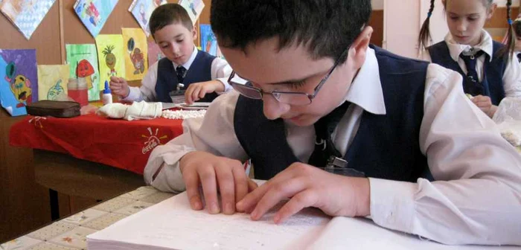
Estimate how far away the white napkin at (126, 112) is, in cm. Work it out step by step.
Opposite edges: (98, 111), (162, 107)
True size ≈ 20.0 cm
Size in the image = √((162 − 98)² + (111 − 107)²) = 64 px
Focal length ≈ 490 px
Depth = focal length × true size / size in the image = 490 × 20.0 / 64 = 153.1 cm
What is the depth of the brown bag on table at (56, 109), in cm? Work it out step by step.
Opposite edges: (25, 107), (80, 109)
True size ≈ 17.7 cm
Size in the image = √((80 − 25)² + (109 − 107)²) = 55 px
Depth = focal length × true size / size in the image = 490 × 17.7 / 55 = 157.7 cm
